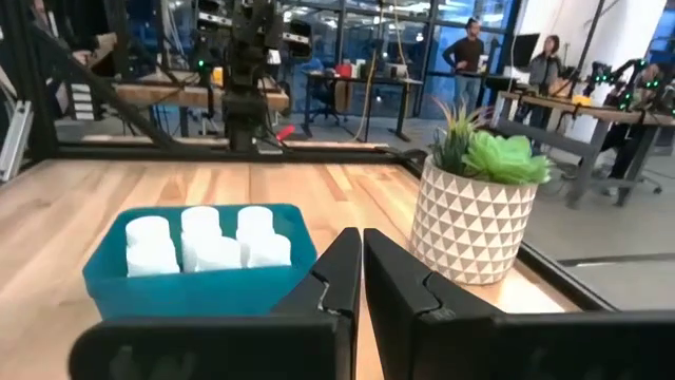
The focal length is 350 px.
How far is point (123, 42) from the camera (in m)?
1.87
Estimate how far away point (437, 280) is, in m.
0.07
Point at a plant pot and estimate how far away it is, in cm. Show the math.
Location: (471, 212)
Endpoints: (416, 211), (520, 240)
Span in pixels = √((520 - 416)² + (240 - 211)²) = 108 px
True span ≈ 12.0 cm
Distance = focal length × true span / span in pixels = 350 × 12.0 / 108 = 38.9 cm
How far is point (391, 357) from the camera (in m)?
0.07
